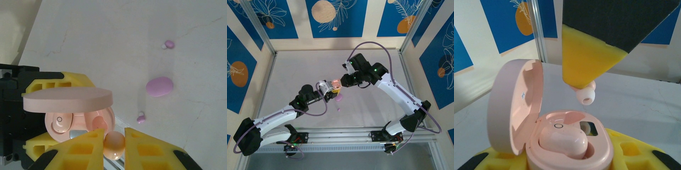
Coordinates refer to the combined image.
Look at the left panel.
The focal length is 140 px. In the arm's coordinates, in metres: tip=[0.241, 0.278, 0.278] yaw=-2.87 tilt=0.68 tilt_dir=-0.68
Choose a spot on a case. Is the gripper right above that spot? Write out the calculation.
Case: at (159, 86)
Spot straight below the gripper: (114, 134)
Gap right in the picture ≈ 0.000 m
Gap up in the picture ≈ 0.046 m
Picture right, in the arm's axes = (cos(yaw), sin(yaw)) = (cos(-2.87), sin(-2.87)) = (-0.963, -0.268)
Picture up, in the arm's axes = (-sin(yaw), cos(yaw)) = (0.268, -0.963)
Move = gap right × picture right + gap up × picture up = 0.000 × (-0.963, -0.268) + 0.046 × (0.268, -0.963) = (0.012, -0.044) m
Goal = tip + move = (0.241, 0.278) + (0.012, -0.044) = (0.253, 0.234) m
Length of the move = √(0.012² + (-0.044)²) = 0.046 m
Lined up (within 0.02 m)? 0.046 ≥ 0.02, so no
